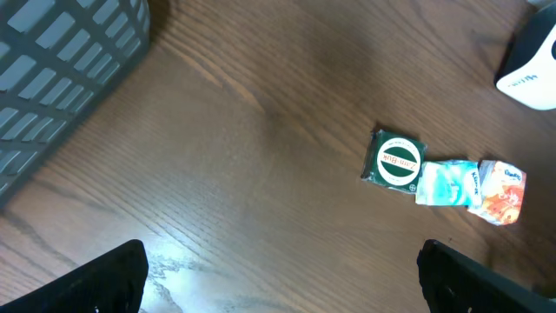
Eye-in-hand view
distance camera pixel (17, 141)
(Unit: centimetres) The depth is 22.8cm.
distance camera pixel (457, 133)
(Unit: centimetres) The depth is 37.5cm.
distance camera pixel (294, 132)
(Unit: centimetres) The depth is 34.2cm.
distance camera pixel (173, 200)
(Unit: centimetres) The depth is 31.5cm.
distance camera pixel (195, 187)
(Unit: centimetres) The depth is 31.9cm.
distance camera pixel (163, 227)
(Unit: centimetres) The depth is 31.1cm.
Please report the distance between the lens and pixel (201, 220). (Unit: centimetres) I'd say 31.7cm.
